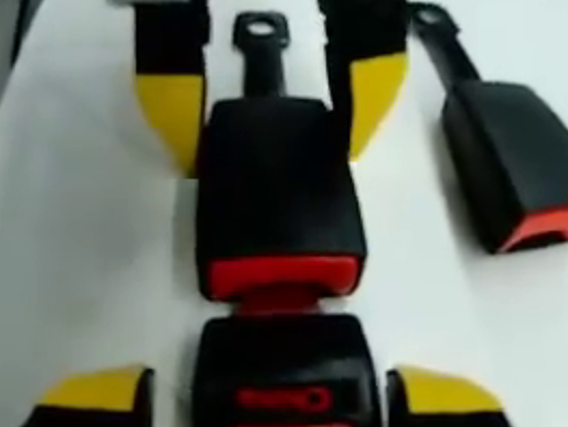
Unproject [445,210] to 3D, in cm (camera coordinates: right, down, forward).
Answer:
(6.4, 0.0, 17.2)

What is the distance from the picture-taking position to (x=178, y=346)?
140mm

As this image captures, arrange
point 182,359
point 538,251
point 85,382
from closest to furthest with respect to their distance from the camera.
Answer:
point 85,382 → point 182,359 → point 538,251

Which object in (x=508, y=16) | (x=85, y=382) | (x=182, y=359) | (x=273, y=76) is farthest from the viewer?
(x=508, y=16)

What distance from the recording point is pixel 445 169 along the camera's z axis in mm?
182

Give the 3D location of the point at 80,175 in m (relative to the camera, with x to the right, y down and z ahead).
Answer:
(-0.081, -0.014, 0.170)

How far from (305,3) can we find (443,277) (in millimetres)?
168

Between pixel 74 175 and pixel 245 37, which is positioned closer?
pixel 74 175

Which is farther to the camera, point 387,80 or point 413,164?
point 413,164

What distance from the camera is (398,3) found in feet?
0.422

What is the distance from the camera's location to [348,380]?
11.1 centimetres

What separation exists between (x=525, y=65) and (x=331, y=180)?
0.546 ft

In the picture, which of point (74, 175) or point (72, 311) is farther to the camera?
point (74, 175)

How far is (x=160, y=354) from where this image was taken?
0.138 m

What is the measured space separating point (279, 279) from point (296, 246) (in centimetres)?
1.3

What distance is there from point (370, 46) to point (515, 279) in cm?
10.2

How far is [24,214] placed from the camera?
159mm

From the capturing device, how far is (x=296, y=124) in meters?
0.156

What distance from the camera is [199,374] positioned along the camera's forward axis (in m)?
0.113

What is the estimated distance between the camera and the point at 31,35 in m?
0.216

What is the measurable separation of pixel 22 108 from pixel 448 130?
194mm

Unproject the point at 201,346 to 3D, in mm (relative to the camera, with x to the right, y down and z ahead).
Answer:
(-22, 37, 122)

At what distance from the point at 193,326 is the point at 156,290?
0.060 feet
